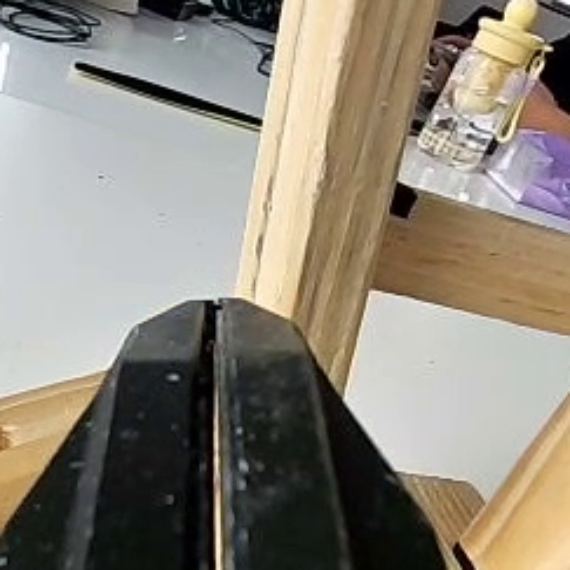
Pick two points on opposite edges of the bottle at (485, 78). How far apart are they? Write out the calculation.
Actual size ≈ 7.9 cm
Opposite edges: (459, 66), (524, 98)
Size in pixels = √((524 - 459)² + (98 - 66)²) = 72 px
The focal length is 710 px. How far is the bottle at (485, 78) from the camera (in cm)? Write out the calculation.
Depth = focal length · actual size / size in pixels = 710 · 7.9 / 72 = 77.9 cm
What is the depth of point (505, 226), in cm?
16.3
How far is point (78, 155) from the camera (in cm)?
46.5
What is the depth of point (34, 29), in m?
0.68
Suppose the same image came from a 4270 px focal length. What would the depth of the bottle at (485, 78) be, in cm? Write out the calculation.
Depth = focal length · actual size / size in pixels = 4270 · 7.9 / 72 = 468.5 cm
